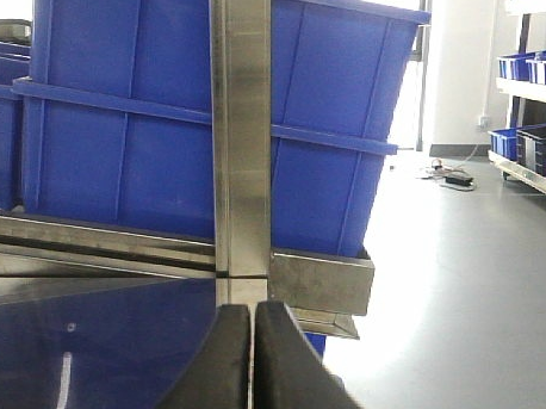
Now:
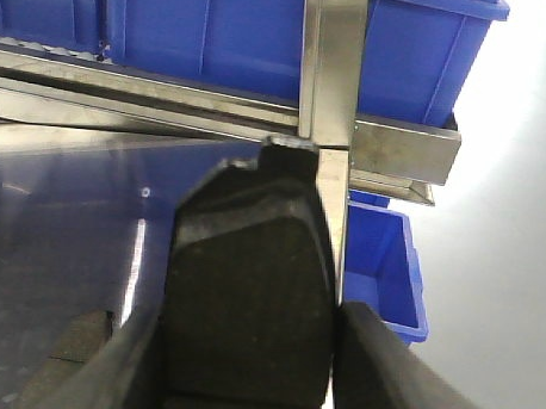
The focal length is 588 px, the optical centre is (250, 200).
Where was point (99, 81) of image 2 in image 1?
[9, 229]
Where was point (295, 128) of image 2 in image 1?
[212, 264]
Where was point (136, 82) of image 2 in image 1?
[48, 228]
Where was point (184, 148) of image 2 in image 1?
[97, 286]
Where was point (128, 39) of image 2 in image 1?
[42, 191]
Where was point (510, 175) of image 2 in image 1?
[437, 343]
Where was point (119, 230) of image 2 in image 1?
[19, 363]
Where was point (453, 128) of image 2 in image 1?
[366, 258]
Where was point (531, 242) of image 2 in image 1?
[468, 408]
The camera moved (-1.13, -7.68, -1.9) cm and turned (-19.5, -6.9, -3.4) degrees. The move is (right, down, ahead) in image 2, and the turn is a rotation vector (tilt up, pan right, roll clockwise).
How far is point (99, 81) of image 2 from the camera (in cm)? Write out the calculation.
Same point in image 1: (9, 229)
Lens distortion: small
Without the rotation = (9, 229) rotated by (19.5, 6.9, 3.4) degrees = (85, 14)
Parallax in y = 14 - 81 = -67 px
Pixels from centre = 14 - 200 = -186 px
Depth = (focal length × move down - pixels from centre × move ahead) / parallax = (588 × (-7.68) - (-186) × (-1.9)) / (-67) = (-4515.84 - 353.4) / (-67) = -4869.24 / (-67) = 72.7 cm
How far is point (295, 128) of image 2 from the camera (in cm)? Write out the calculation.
Same point in image 1: (212, 264)
Lens distortion: small
Without the rotation = (212, 264) rotated by (19.5, 6.9, 3.4) degrees = (286, 61)
Parallax in y = 61 - 128 = -67 px
Pixels from centre = 61 - 200 = -139 px
Depth = (focal length × move down - pixels from centre × move ahead) / parallax = (588 × (-7.68) - (-139) × (-1.9)) / (-67) = (-4515.84 - 264.1) / (-67) = -4779.94 / (-67) = 71.3 cm
